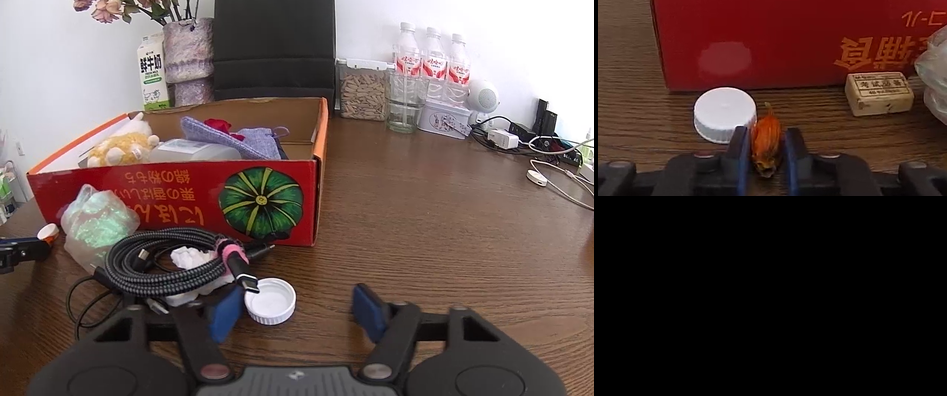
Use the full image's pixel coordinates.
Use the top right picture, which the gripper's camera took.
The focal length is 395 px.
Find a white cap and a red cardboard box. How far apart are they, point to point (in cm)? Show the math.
White cap: pixel (725, 113), depth ≈ 17.7 cm
Red cardboard box: pixel (771, 26), depth ≈ 17.6 cm
Difference in the image plane ≈ 4.5 cm
Depth difference = 17.7 − 17.6 = 0.1 cm
Total distance = √(difference in the image plane² + depth difference²) = √(4.5² + 0.1²) = 4.5 cm
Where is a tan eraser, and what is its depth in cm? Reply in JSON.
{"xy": [879, 93], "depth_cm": 18.5}
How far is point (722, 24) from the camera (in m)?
0.174
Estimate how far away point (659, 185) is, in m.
0.082
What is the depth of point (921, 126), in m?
0.184
